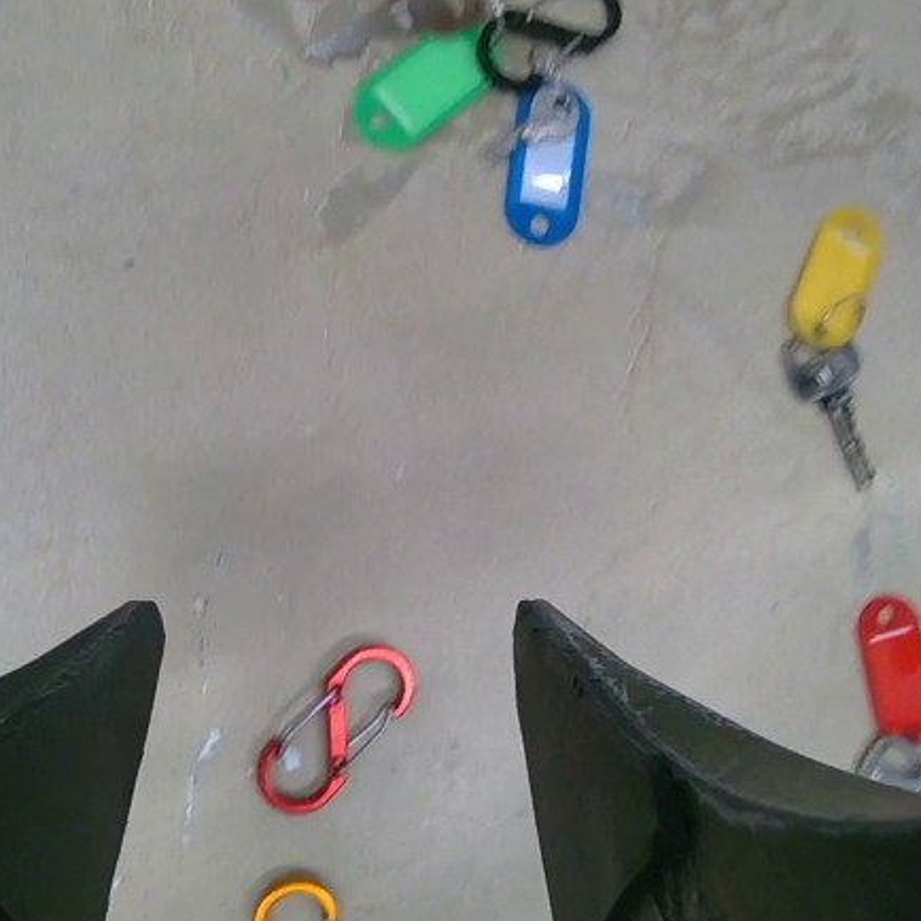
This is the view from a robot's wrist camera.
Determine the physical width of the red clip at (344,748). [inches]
0.7
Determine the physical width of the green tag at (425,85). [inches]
0.9
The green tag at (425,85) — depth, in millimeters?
229
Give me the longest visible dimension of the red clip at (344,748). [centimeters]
5.2
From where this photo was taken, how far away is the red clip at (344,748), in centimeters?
22.2
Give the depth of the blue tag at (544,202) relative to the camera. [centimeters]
23.8
